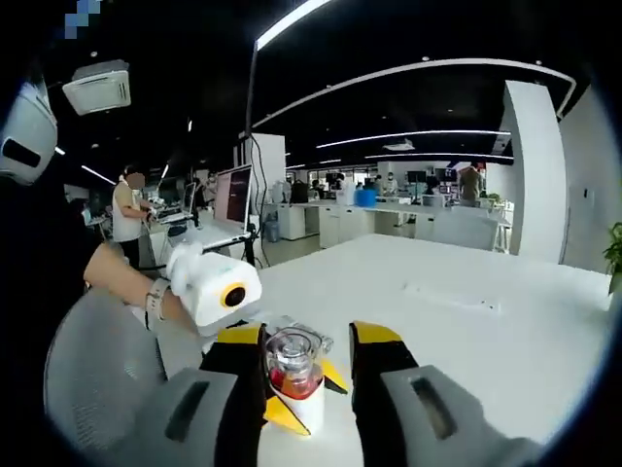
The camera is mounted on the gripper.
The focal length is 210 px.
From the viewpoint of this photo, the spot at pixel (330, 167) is 5.54 m away.
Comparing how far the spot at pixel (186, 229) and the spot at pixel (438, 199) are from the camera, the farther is the spot at pixel (438, 199).
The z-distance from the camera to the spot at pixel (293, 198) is 3.95 m.
